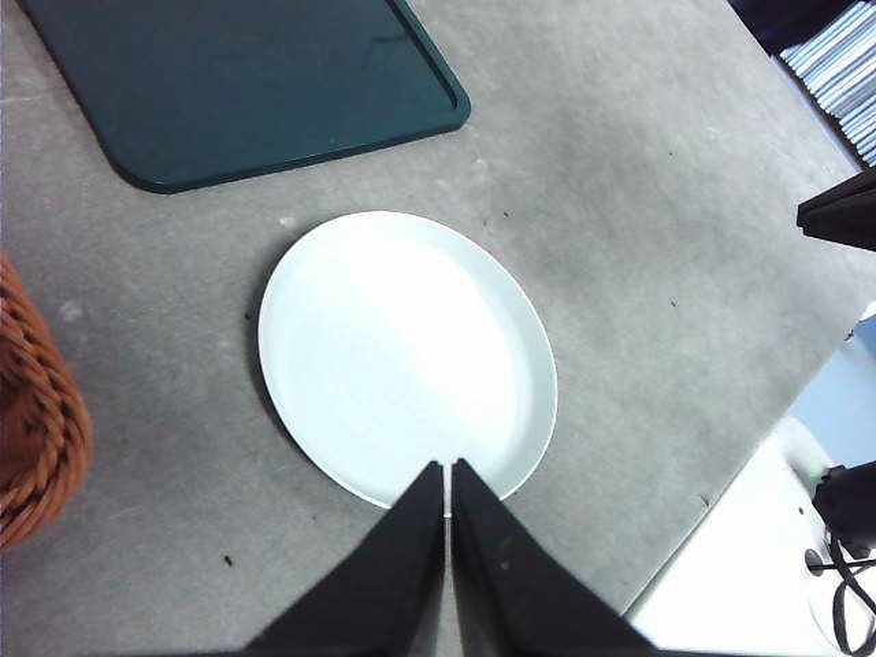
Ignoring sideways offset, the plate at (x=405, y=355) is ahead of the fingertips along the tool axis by 234 mm.
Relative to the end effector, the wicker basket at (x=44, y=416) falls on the left.
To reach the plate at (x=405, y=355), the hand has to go left.
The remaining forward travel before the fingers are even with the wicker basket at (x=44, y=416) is 84 mm.
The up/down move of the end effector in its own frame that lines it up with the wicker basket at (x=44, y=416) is 31 mm down.
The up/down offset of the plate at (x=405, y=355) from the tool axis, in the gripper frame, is 72 mm down.
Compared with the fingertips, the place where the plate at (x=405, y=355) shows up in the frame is higher.
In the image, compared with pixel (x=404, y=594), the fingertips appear higher.
